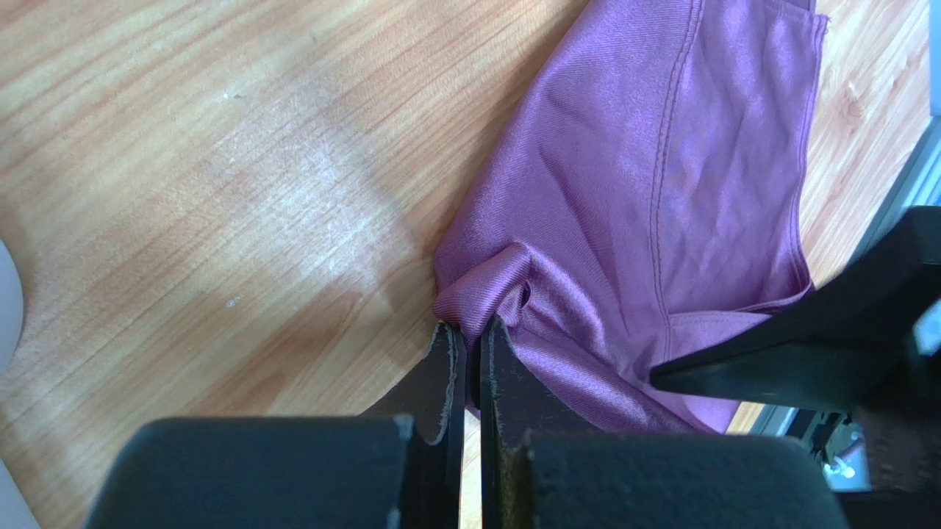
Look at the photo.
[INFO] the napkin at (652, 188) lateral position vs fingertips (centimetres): right: 8
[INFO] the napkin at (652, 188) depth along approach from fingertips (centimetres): 8
